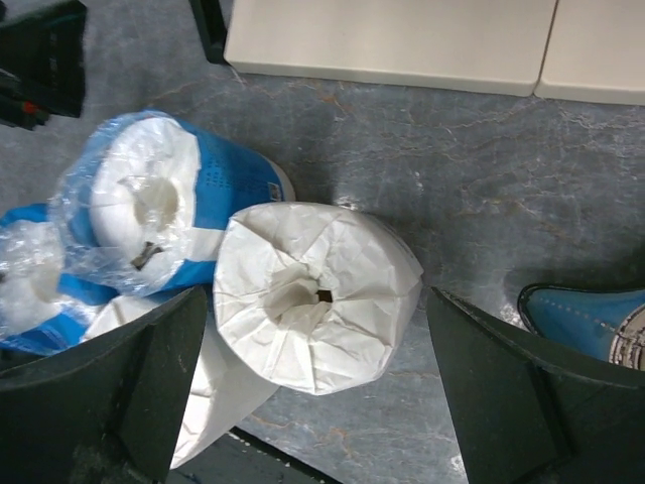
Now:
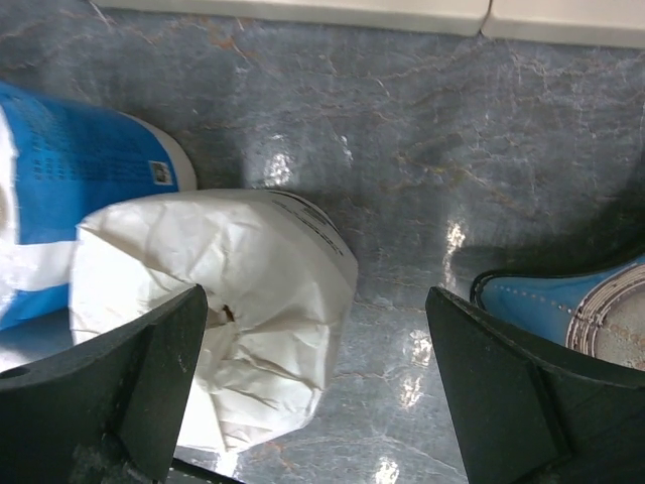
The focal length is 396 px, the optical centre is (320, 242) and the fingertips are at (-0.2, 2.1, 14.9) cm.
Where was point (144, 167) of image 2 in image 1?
[265, 186]
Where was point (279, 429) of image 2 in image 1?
[357, 376]
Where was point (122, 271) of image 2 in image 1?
[256, 251]
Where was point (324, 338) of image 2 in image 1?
[396, 307]
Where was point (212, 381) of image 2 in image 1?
[310, 336]
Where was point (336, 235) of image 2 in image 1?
[407, 245]
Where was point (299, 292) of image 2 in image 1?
[381, 272]
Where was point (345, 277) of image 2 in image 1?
[414, 273]
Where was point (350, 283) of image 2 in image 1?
[417, 278]
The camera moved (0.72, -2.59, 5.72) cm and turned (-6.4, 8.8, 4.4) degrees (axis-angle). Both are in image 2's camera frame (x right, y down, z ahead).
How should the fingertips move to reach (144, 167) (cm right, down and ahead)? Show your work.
In image 1: (265, 186)
Lens distortion: small
Without the rotation = (265, 186) rotated by (6.4, -8.8, -4.4) degrees = (193, 144)
Parallax in x = 193 - 144 = 49 px
Pixels from centre = 193 - 320 = -127 px
Depth = (focal length * move right - pixels from centre * move ahead) / parallax = (396 * 0.72 - (-127) * 5.72) / 49 = (285.12 - (-726.44)) / 49 = 1011.56 / 49 = 20.6 cm
Right of the camera = (x - centre x) * depth / focal length = (144 - 320) * 20.6 / 396 = -9.2 cm
Down from the camera = (y - centre y) * depth / focal length = (167 - 242) * 20.6 / 396 = -3.9 cm
Offset = (right, down, depth) - fingertips = (-9.2, -3.9, 20.6) - (-0.2, 2.1, 14.9) = (-9.0, -6.0, 5.7) cm
Between the fingers? no
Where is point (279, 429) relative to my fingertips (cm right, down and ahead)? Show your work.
In image 1: (357, 376)
Lens distortion: small
Without the rotation = (357, 376) rotated by (6.4, -8.8, -4.4) degrees = (304, 327)
Parallax in y = 327 - 429 = -102 px
Pixels from centre = 327 - 242 = 85 px
Depth = (focal length * move down - pixels from centre * move ahead) / parallax = (396 * (-2.59) - 85 * 5.72) / (-102) = (-1025.64 - 486.2) / (-102) = -1511.84 / (-102) = 14.8 cm
Right of the camera = (x - centre x) * depth / focal length = (279 - 320) * 14.8 / 396 = -1.5 cm
Down from the camera = (y - centre y) * depth / focal length = (429 - 242) * 14.8 / 396 = 7.0 cm
Offset = (right, down, depth) - fingertips = (-1.5, 7.0, 14.8) - (-0.2, 2.1, 14.9) = (-1.3, 4.9, -0.1) cm
Between the fingers? no
